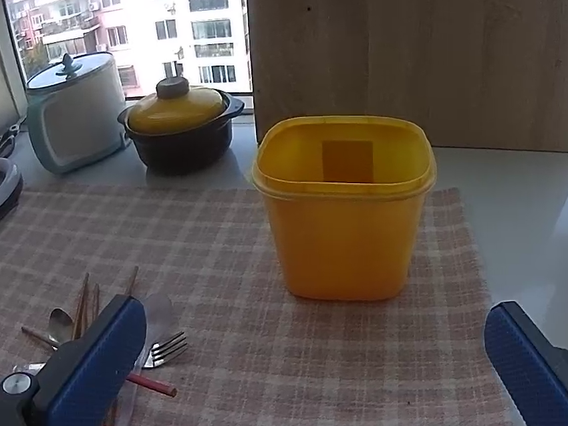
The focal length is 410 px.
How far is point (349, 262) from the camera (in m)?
0.34
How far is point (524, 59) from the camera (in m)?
0.54
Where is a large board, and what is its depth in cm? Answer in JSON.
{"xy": [421, 8], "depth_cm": 52.5}
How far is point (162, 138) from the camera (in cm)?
52.7
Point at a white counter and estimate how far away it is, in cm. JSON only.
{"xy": [535, 223], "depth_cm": 45.7}
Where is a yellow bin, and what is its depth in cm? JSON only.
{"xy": [343, 205], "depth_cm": 30.0}
